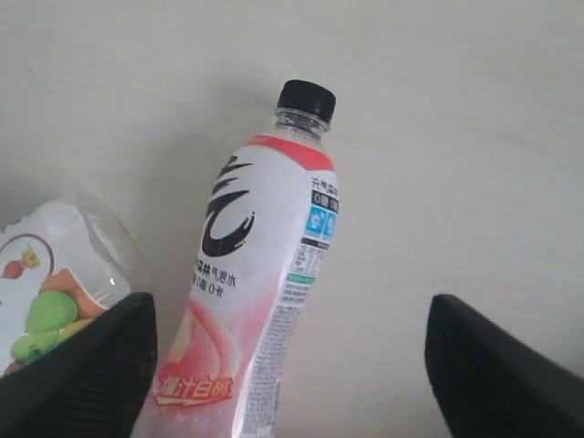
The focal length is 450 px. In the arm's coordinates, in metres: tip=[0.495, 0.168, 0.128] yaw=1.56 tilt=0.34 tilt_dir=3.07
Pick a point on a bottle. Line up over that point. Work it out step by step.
Bottle: pixel (272, 210)
Going straight down, the gripper lands at: (286, 272)
Offset right in the image ≈ -0.007 m
Offset up in the image ≈ 0.028 m
Image right, in the arm's axes = (cos(yaw), sin(yaw)) = (cos(1.56), sin(1.56)) = (0.011, 1.000)
Image up, in the arm's axes = (-sin(yaw), cos(yaw)) = (-1.000, 0.011)
Move = offset right * image right + offset up * image up = -0.007 * (0.011, 1.000) + 0.028 * (-1.000, 0.011) = (-0.028, -0.007) m
Target = tip + move = (0.495, 0.168) + (-0.028, -0.007) = (0.467, 0.161) m
Length of the move = sqrt((-0.028)^2 + (-0.007)^2) = 0.029 m
Lined up to begin with (within 0.02 m)? 0.029 >= 0.02, so no
